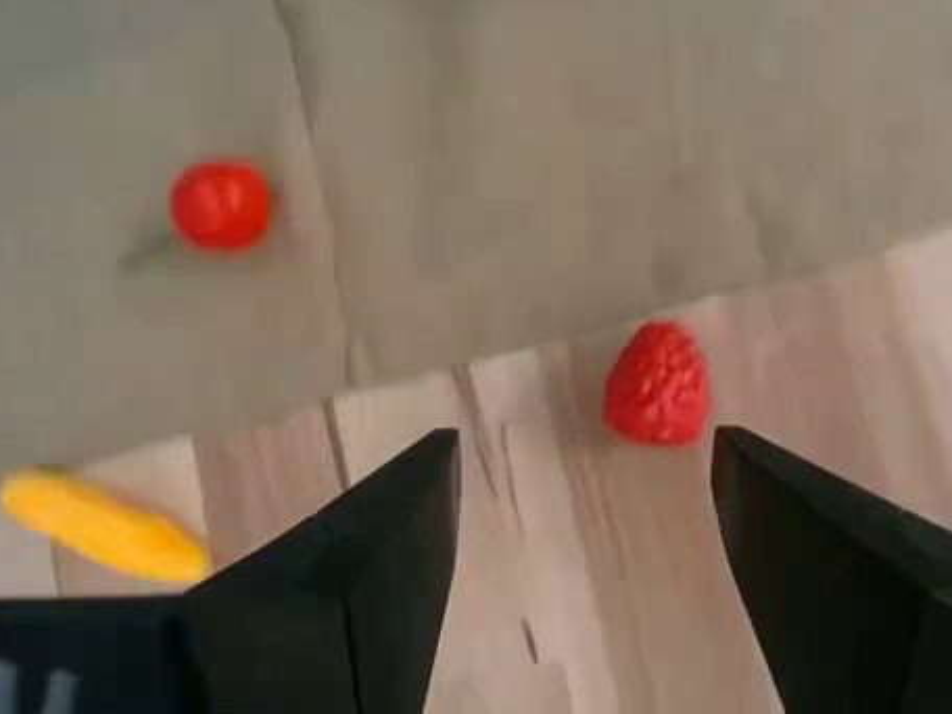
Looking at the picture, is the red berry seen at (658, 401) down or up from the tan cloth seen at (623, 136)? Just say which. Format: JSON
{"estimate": "down"}

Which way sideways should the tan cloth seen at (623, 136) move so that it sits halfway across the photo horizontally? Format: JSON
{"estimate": "left"}

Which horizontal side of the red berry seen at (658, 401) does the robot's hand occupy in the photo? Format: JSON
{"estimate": "left"}

